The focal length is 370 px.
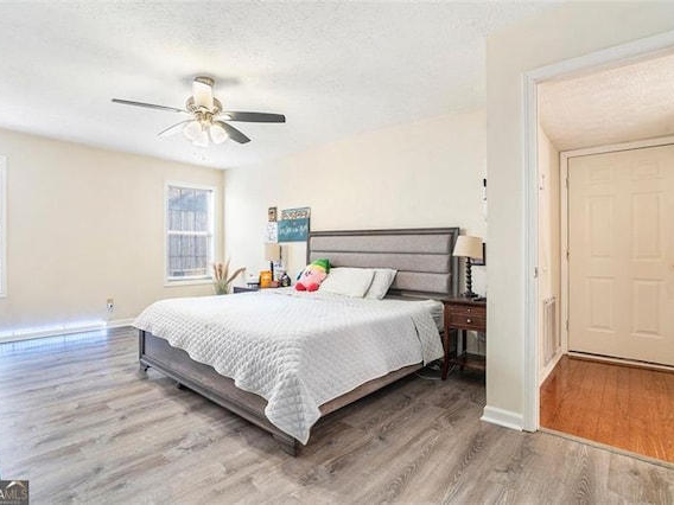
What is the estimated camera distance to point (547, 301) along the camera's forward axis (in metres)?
3.55

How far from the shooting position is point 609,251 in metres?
3.84

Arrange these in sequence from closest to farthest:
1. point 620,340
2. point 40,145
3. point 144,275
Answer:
point 620,340
point 40,145
point 144,275

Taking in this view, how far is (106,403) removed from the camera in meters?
2.66

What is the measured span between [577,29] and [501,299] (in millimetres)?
1614

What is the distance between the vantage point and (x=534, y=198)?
2264 millimetres

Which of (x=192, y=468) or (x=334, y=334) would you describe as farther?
(x=334, y=334)

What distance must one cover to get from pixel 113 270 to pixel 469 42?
518 centimetres

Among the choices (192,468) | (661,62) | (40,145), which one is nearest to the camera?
(192,468)

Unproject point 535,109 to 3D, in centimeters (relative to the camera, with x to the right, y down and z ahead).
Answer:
(121, -87, 227)

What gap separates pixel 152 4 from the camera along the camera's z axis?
211 centimetres

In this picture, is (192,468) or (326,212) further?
(326,212)

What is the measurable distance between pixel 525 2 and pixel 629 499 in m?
2.59

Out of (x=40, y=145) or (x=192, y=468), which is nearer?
(x=192, y=468)

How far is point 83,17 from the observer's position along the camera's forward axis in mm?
2218

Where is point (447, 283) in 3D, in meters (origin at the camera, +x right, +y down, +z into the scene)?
(1.07, 0.30, 3.59)

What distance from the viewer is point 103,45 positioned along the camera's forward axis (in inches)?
99.2

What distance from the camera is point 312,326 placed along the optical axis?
2.37m

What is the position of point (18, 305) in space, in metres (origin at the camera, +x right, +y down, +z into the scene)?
(-3.83, 0.63, 4.42)

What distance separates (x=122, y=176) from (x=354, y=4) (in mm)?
4512

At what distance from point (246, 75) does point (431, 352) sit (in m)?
2.74

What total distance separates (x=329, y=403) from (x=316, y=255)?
2.83 m

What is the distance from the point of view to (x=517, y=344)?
2.30 metres
